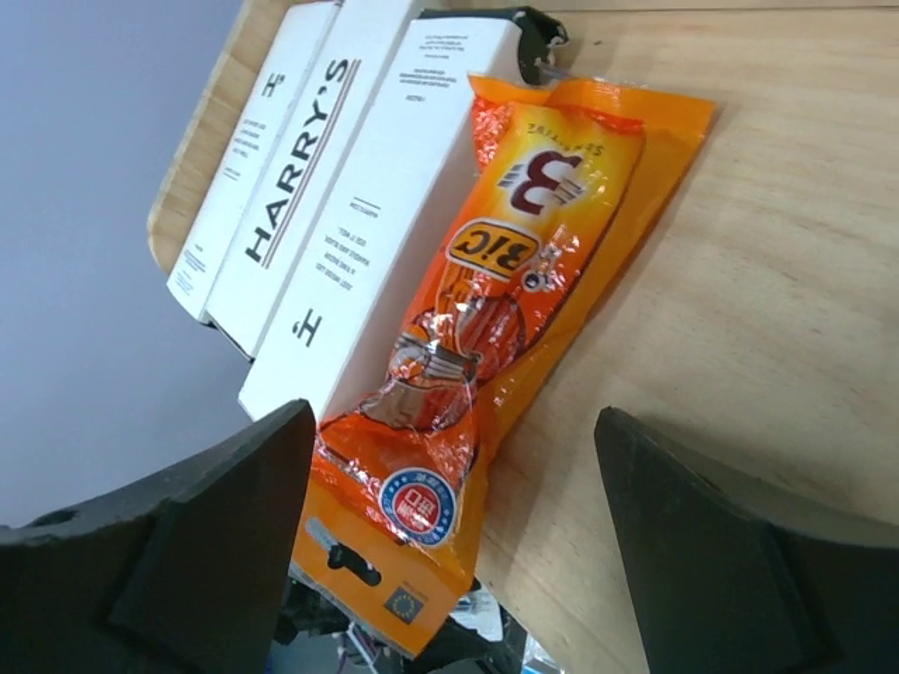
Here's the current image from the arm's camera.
For the box at <301, 35> to get to the orange pouch, it must be dragged across the image to the right.
The vertical direction in the picture that takes the box at <301, 35> to the orange pouch is down.
Pushing the orange pouch to the box at <301, 35> moves it, in depth from the camera, farther
